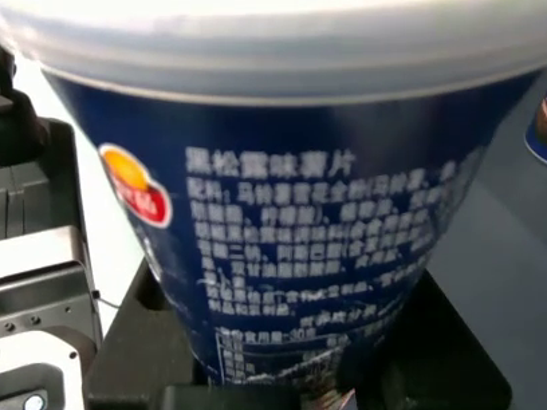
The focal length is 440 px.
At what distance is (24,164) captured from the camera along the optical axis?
0.531m

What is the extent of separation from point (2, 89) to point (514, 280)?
1.675 feet

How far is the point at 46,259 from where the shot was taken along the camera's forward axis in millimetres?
443

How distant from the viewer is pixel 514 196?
33.6 cm

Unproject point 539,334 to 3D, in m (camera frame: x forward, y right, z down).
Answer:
(0.269, 0.151, 0.074)

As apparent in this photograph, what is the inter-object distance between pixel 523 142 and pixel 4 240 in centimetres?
50.7

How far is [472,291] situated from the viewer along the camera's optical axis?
0.934 feet

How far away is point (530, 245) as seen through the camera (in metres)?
0.308

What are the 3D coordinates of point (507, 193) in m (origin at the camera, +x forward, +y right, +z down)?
(0.338, 0.169, -0.009)

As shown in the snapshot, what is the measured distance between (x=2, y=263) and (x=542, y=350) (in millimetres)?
468

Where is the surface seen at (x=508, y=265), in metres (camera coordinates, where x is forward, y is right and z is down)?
(0.297, 0.149, 0.039)

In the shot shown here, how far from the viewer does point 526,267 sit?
29.8 centimetres

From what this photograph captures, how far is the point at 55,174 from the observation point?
1.708ft

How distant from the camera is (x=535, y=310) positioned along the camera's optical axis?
0.279 metres

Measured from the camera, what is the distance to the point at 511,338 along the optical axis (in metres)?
0.266
